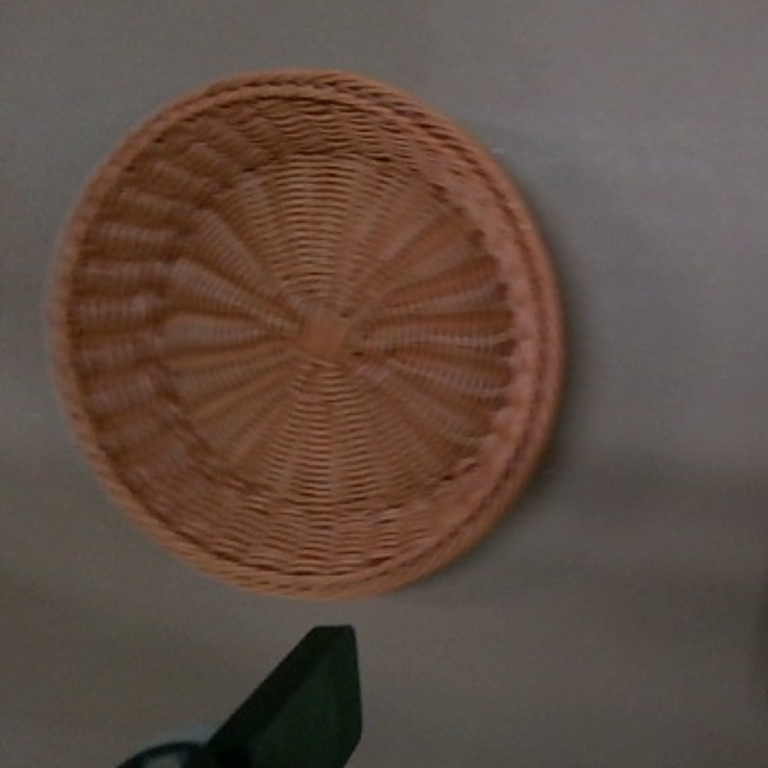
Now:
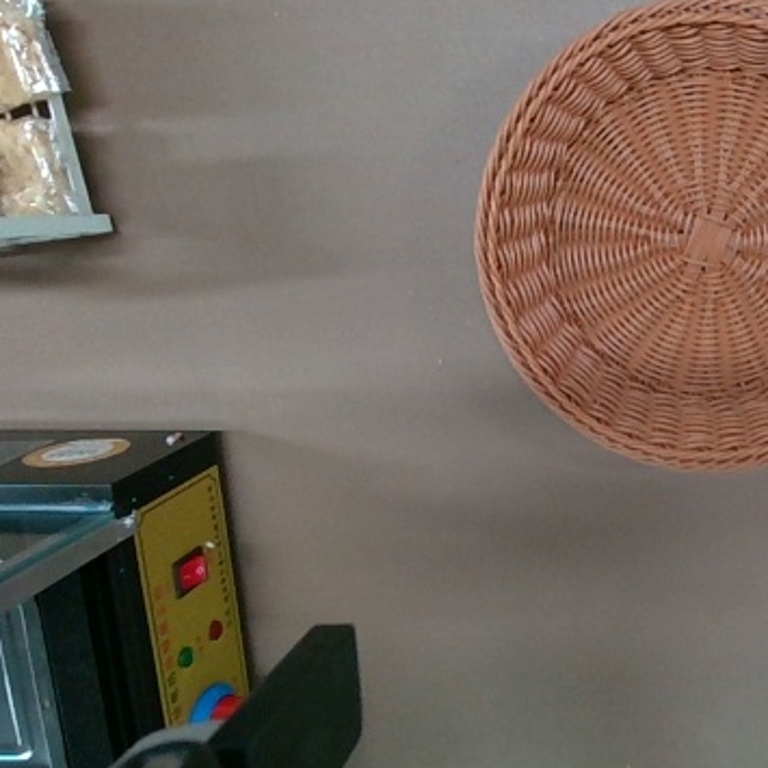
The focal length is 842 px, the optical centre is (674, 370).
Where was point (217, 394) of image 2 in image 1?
out of view
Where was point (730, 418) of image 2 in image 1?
[322, 538]
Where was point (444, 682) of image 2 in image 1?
out of view
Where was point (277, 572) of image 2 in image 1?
out of view
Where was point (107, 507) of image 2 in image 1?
out of view
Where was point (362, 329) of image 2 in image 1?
out of view
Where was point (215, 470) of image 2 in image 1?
out of view
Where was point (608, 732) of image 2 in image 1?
out of view
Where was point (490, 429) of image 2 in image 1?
[73, 501]
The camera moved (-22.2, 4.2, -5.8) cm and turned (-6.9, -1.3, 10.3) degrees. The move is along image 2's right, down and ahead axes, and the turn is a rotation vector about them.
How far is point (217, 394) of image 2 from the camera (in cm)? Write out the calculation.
In image 1: out of view, so can't triangulate
Estimated depth: about 61.3 cm
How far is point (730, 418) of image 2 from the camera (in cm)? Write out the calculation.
In image 1: (322, 538)
Lens distortion: small
With the camera's turn undone = (322, 538) rotated by (6.9, 1.3, -10.3) degrees = (377, 490)
Disparity in x = 377 - 730 = -353 px
Pixels from centre = 377 - 674 = -297 px
Depth = (focal length * move right - pixels from centre * move ahead) / disparity = (842 * (-22.2) - (-297) * (-5.8)) / (-353) = (-18692.4 - 1722.6) / (-353) = -20415 / (-353) = 57.8 cm
